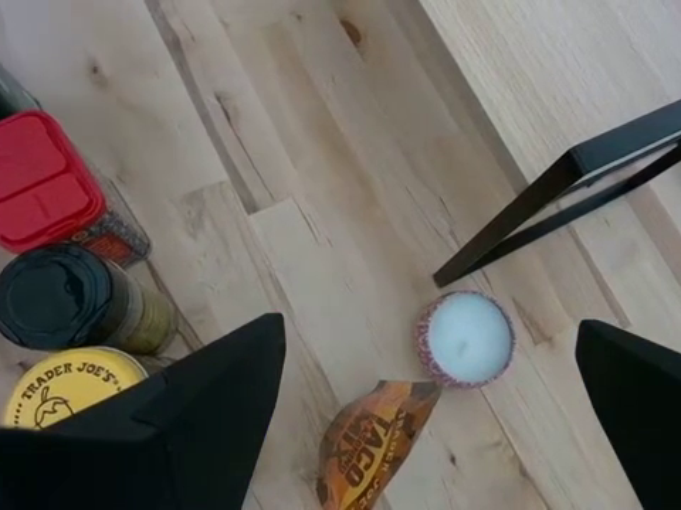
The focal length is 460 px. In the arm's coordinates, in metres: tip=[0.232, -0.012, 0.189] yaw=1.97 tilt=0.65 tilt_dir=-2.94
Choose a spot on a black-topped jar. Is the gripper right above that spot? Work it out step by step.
Black-topped jar: pixel (71, 303)
Spot straight below the gripper: (361, 369)
Gap right in the picture ≈ -0.127 m
Gap up in the picture ≈ 0.020 m
Picture right, in the arm's axes = (cos(yaw), sin(yaw)) = (cos(1.97), sin(1.97)) = (-0.389, 0.921)
Picture up, in the arm's axes = (-sin(yaw), cos(yaw)) = (-0.921, -0.389)
Move = gap right · picture right + gap up · picture up = -0.127 · (-0.389, 0.921) + 0.020 · (-0.921, -0.389) = (0.031, -0.125) m
Goal = tip + move = (0.232, -0.012) + (0.031, -0.125) = (0.263, -0.137) m
Length of the move = √(0.031² + (-0.125)²) = 0.129 m
Lined up (within 0.02 m)? 0.129 ≥ 0.02, so no
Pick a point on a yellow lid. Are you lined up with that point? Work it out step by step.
Yellow lid: pixel (81, 376)
Spot straight below the gripper: (361, 369)
Gap right in the picture ≈ -0.117 m
Gap up in the picture ≈ -0.008 m
Picture right, in the arm's axes = (cos(yaw), sin(yaw)) = (cos(1.97), sin(1.97)) = (-0.389, 0.921)
Picture up, in the arm's axes = (-sin(yaw), cos(yaw)) = (-0.921, -0.389)
Move = gap right · picture right + gap up · picture up = -0.117 · (-0.389, 0.921) + (-0.008) · (-0.921, -0.389) = (0.053, -0.105) m
Goal = tip + move = (0.232, -0.012) + (0.053, -0.105) = (0.285, -0.117) m
Length of the move = √(0.053² + (-0.105)²) = 0.118 m
Lined up (within 0.02 m)? 0.118 ≥ 0.02, so no
